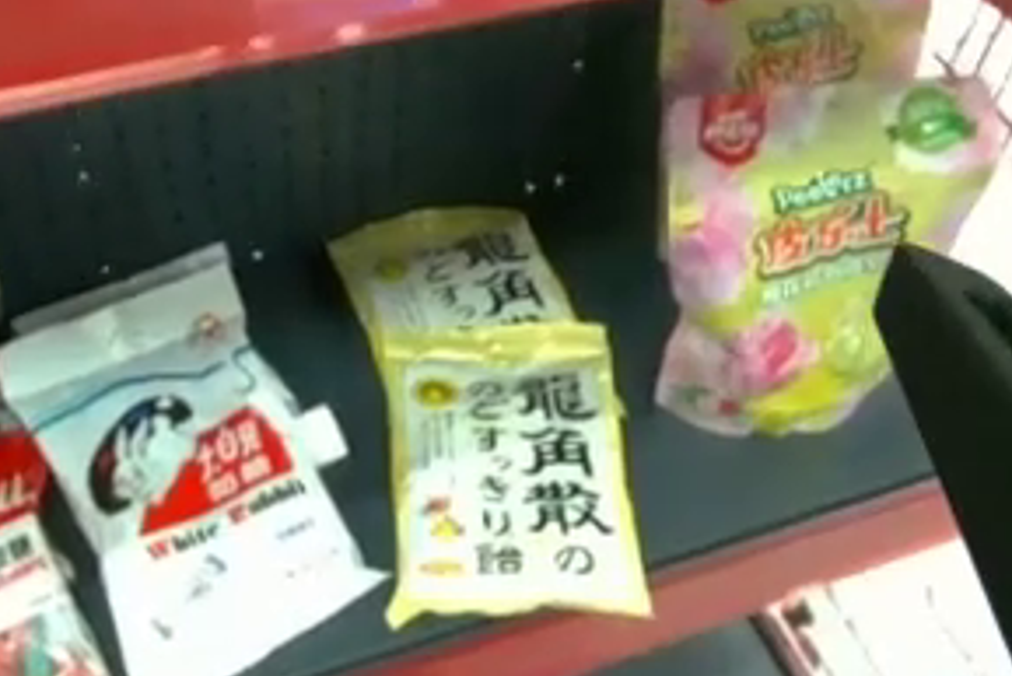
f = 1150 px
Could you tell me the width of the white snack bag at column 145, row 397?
12.1 cm

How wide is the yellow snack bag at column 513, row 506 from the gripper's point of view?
12.1 cm

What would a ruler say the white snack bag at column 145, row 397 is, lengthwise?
20.9 cm

